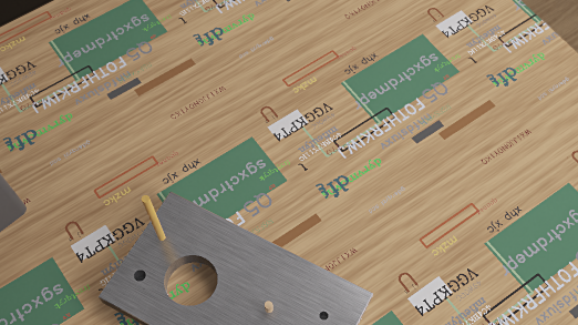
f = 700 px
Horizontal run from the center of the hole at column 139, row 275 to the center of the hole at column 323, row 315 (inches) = 4.8
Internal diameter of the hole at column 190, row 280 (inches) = 1.4
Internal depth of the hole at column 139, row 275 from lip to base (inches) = 0.4
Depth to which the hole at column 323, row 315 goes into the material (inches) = 0.3
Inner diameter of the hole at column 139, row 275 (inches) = 0.3
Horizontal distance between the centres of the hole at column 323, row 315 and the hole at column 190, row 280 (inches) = 3.5
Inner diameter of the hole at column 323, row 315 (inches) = 0.2
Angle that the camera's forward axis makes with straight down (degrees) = 29
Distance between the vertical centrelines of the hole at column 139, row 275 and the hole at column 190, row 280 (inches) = 1.3
